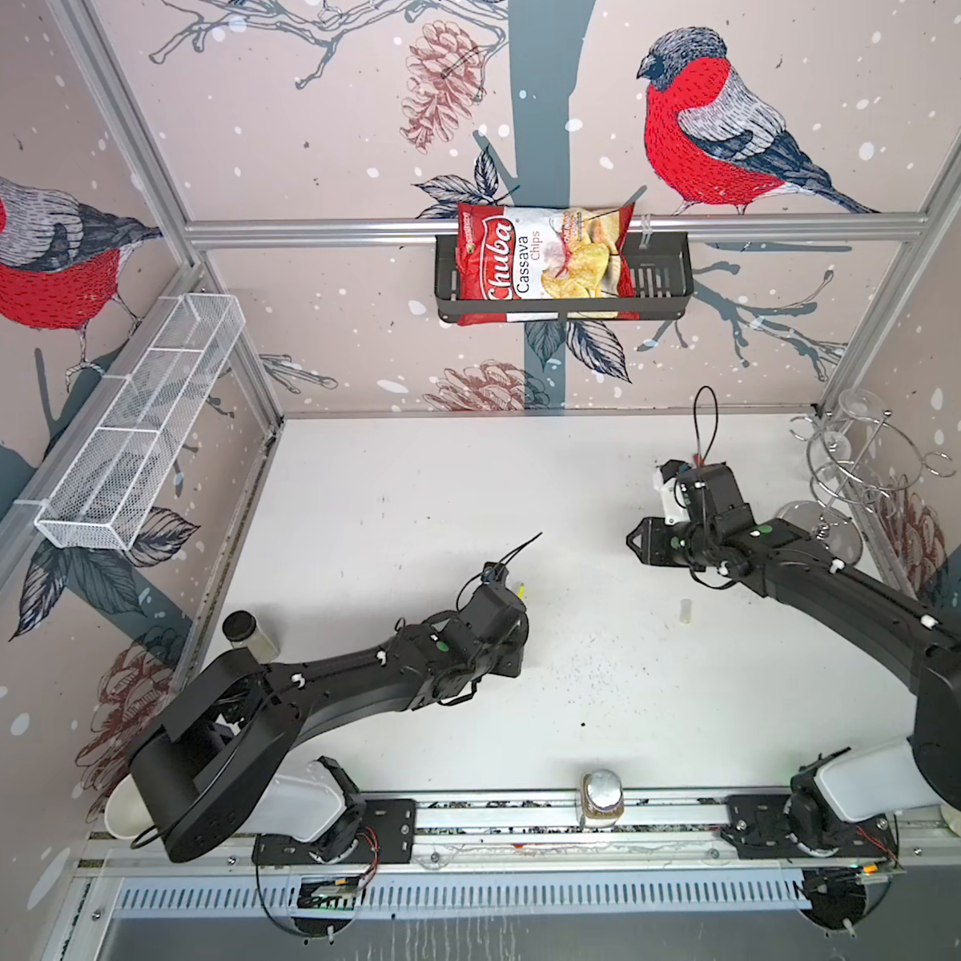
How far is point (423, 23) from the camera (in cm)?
77.0
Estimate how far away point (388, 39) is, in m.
0.777
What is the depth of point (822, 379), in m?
1.227
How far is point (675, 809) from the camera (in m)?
0.772
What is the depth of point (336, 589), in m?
0.973
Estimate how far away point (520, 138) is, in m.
0.878
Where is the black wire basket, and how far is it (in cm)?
(665, 272), 96.3 cm
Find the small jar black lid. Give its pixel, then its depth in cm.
(240, 625), 84.4 cm
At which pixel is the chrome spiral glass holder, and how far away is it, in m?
(859, 456), 1.162 m
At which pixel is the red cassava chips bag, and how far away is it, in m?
(514, 263), 0.898 m
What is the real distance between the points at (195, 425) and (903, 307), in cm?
117.6
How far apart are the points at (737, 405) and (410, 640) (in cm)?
91.8
